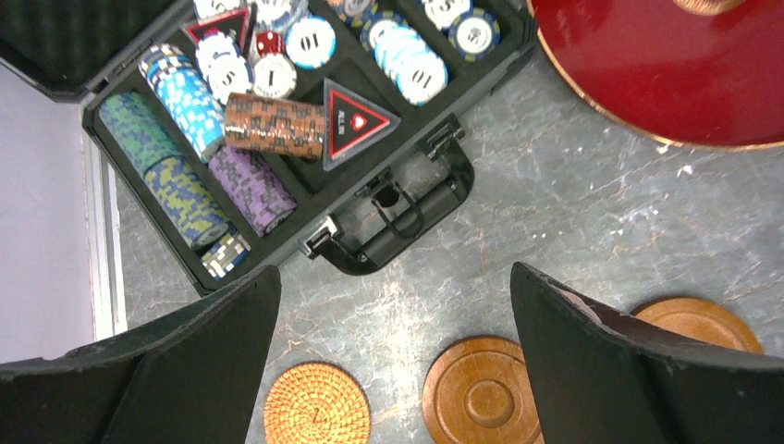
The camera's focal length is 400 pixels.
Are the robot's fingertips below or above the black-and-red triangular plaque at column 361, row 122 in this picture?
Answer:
Below.
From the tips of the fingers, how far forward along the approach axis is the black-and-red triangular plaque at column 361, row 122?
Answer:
0.173 meters.
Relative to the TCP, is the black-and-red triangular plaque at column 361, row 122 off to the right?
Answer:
No
